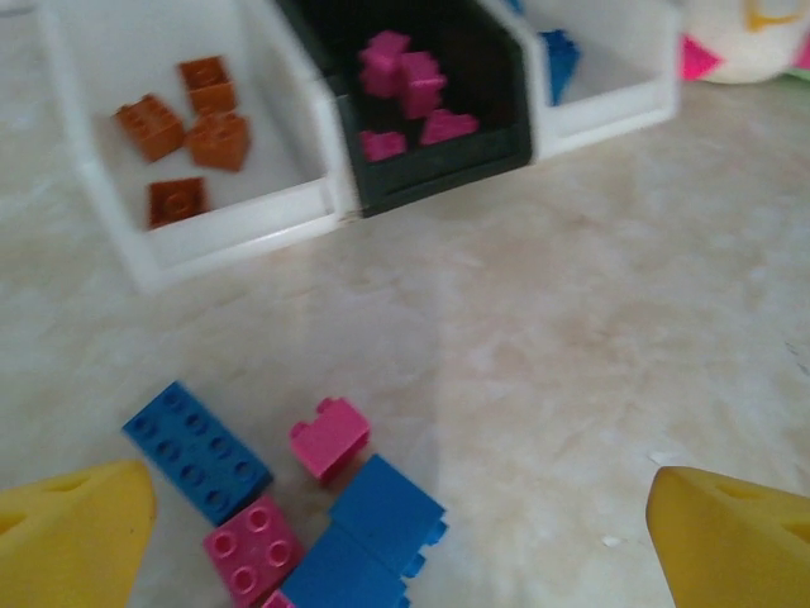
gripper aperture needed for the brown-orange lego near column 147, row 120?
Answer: approximately 30 millimeters
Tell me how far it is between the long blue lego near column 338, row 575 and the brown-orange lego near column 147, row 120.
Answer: approximately 282 millimeters
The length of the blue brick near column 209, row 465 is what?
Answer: approximately 65 millimeters
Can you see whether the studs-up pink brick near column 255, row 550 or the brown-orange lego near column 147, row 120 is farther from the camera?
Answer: the brown-orange lego
